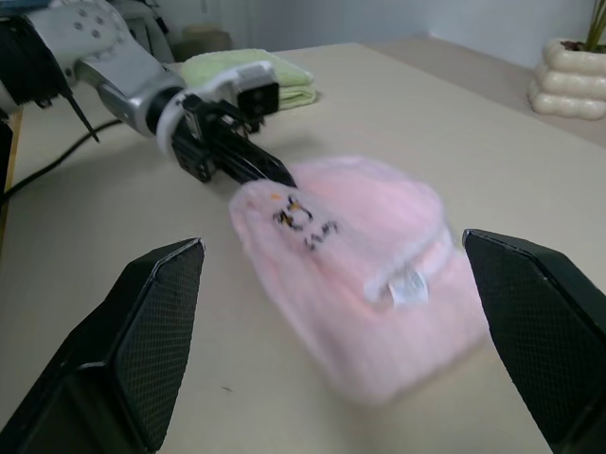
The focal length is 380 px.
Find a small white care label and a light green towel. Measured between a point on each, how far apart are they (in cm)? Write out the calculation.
Small white care label: pixel (409, 290), depth ≈ 23.5 cm
Light green towel: pixel (297, 94), depth ≈ 49.4 cm
Gap across the image ≈ 22.6 cm
Depth gap = 49.4 − 23.5 = 25.9 cm
Straight-line distance = √(gap across the image² + depth gap²) = √(22.6² + 25.9²) = 34.4 cm
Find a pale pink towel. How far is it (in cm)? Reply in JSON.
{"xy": [352, 253], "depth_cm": 23.9}
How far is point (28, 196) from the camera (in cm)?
33.9
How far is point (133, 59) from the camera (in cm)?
30.9
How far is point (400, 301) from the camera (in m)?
0.230
